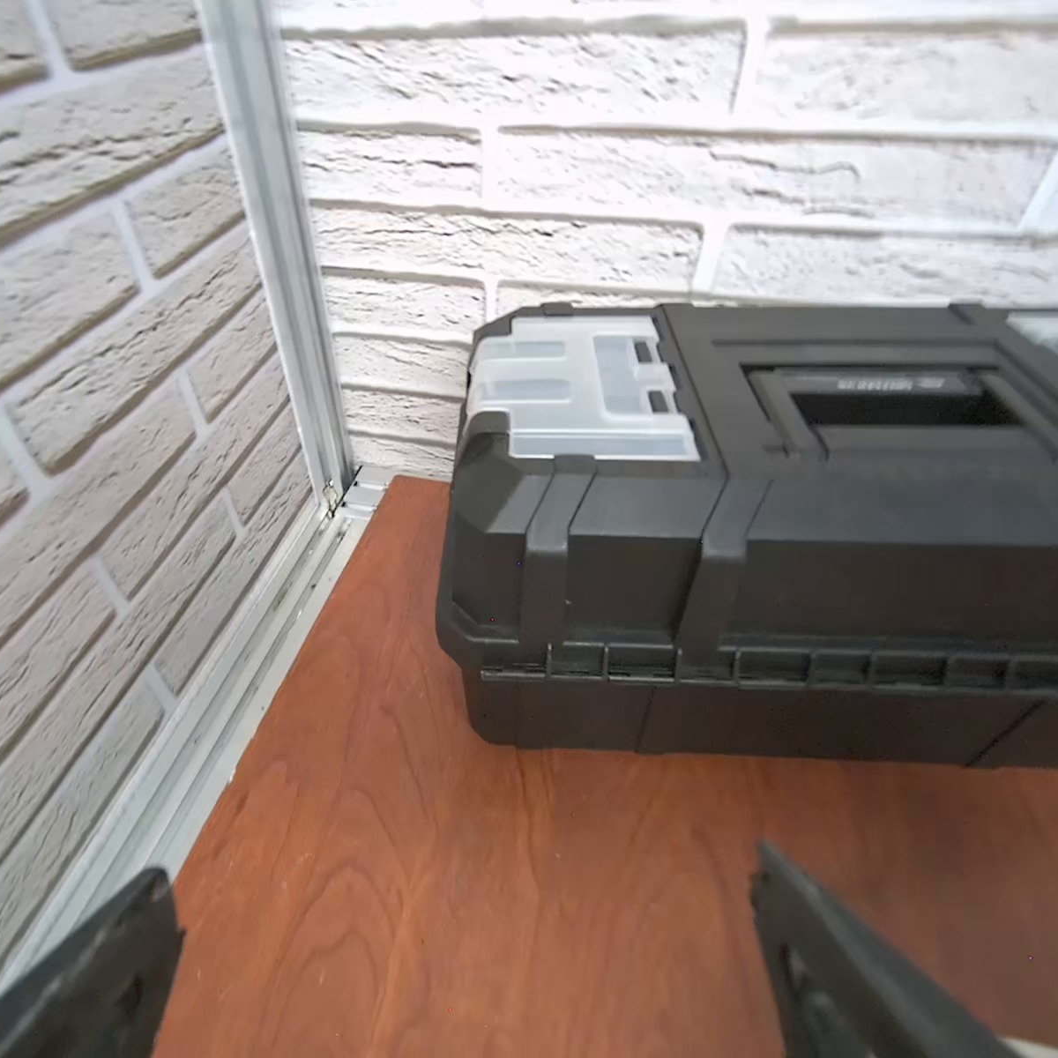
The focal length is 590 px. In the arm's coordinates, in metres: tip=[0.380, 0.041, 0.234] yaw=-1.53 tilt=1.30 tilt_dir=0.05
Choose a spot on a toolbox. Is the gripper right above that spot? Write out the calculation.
Toolbox: at (827, 550)
Going straight down, the gripper lands: below the picture
Error right in the picture ~ 0.139 m
Error up in the picture ~ 0.135 m
Picture right, in the arm's axes = (cos(yaw), sin(yaw)) = (cos(-1.53), sin(-1.53)) = (0.041, -0.999)
Picture up, in the arm's axes = (-sin(yaw), cos(yaw)) = (0.999, 0.041)
Move = error right * picture right + error up * picture up = 0.139 * (0.041, -0.999) + 0.135 * (0.999, 0.041) = (0.141, -0.133) m
Goal = tip + move = (0.380, 0.041) + (0.141, -0.133) = (0.521, -0.092) m
Length of the move = sqrt(0.141**2 + (-0.133)**2) = 0.194 m
Lined up (within 0.02 m)? 0.194 >= 0.02, so no
